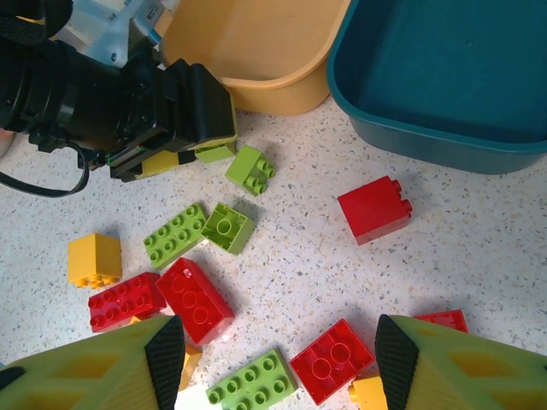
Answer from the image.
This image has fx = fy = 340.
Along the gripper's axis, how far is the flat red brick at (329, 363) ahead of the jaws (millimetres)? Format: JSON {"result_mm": 81}
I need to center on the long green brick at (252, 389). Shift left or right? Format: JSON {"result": "left"}
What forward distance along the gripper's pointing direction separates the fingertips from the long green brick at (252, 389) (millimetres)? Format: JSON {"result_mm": 88}
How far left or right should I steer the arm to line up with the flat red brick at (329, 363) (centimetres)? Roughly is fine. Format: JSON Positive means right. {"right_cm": 3}
